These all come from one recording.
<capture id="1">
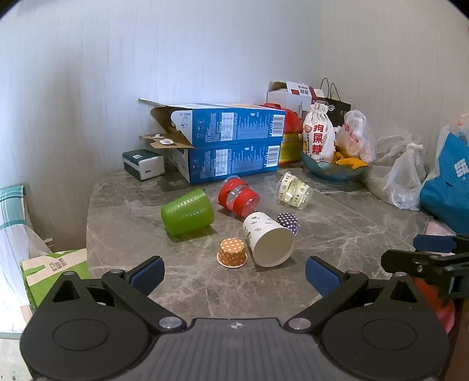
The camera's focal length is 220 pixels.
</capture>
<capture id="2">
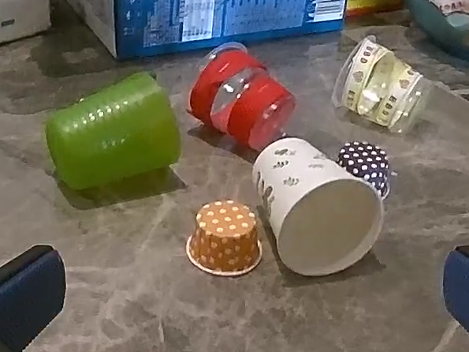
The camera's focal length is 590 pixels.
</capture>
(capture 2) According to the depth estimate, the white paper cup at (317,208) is 34.3 cm from the camera.
